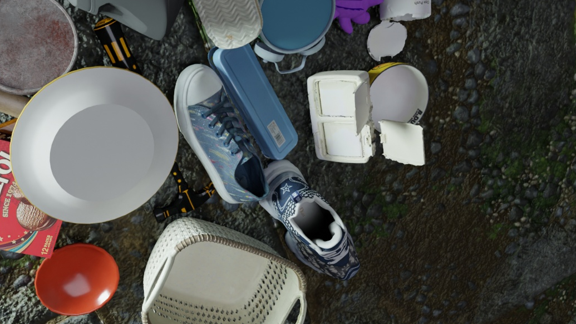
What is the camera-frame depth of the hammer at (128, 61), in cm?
75.0
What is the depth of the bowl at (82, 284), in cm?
78.1
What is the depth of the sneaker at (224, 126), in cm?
75.3
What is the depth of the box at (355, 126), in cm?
76.0
